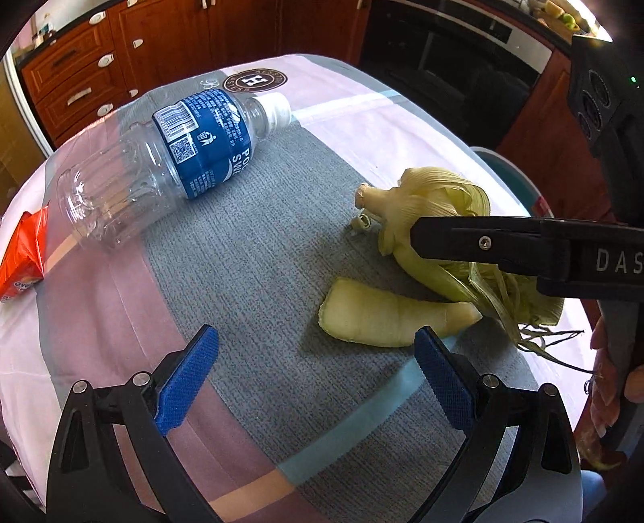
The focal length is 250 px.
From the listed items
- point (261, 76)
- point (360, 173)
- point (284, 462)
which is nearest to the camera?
point (284, 462)

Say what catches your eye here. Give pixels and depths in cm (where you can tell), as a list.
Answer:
- dark oven (463, 60)
- empty plastic bottle (177, 161): 10.7 cm
- husk (435, 193): 10.5 cm
- orange wrapper (22, 258)

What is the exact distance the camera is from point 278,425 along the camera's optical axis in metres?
0.097

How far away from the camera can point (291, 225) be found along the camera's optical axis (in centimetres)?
14.8

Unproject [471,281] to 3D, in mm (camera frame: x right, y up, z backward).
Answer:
(86, -11, -115)

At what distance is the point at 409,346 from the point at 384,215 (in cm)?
7.1

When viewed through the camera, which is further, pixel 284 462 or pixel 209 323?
pixel 209 323

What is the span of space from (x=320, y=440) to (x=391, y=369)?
0.050 metres

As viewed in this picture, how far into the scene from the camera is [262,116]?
0.456 ft

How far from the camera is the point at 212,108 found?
109mm

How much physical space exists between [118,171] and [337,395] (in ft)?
0.526

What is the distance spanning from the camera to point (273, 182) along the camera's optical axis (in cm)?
16.1

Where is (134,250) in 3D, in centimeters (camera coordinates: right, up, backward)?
(-11.7, 0.7, -12.9)

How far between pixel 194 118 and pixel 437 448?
0.728ft

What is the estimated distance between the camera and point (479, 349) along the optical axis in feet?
0.398

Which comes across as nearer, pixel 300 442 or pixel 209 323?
pixel 300 442

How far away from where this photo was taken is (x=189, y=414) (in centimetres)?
9.4

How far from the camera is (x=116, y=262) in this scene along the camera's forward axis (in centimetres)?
12.4
